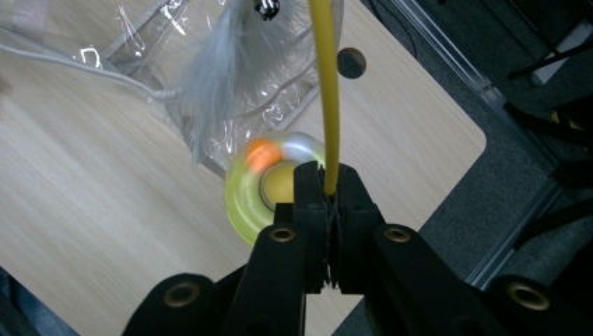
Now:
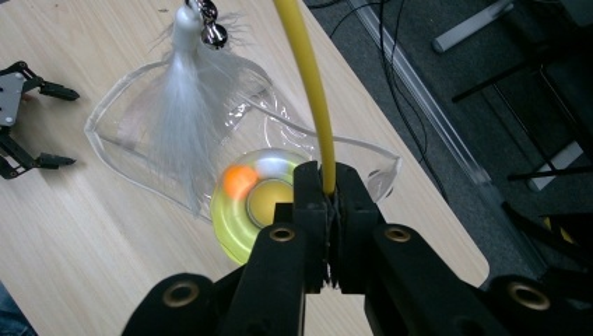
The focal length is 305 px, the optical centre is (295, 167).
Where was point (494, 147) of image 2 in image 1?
[490, 46]
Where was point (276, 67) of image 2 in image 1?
out of view
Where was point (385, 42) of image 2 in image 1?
out of view
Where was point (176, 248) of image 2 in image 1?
[135, 164]
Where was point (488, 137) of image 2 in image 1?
[483, 37]
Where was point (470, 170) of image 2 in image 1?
[467, 75]
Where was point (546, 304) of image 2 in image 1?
on the gripper
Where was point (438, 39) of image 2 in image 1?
out of view
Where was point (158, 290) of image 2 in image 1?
on the gripper
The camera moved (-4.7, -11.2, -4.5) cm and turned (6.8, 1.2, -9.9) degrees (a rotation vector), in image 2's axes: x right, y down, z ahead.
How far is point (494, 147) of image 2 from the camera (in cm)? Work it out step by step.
Match in image 1: (490, 46)
Lens distortion: small
With the camera's turn undone = (490, 46) rotated by (-6.8, -1.2, 9.9) degrees = (489, 120)
Parallax in y = 120 - 147 = -27 px
Pixels from centre = 120 - 167 = -47 px
Depth = (focal length * move down - pixels from centre * move ahead) / parallax = (305 * (-11.2) - (-47) * (-4.5)) / (-27) = (-3416 - 211.5) / (-27) = -3627.5 / (-27) = 134.4 cm
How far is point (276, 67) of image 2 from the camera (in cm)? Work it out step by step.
Match in image 1: out of view, so can't triangulate
Depth by eye: about 51.6 cm
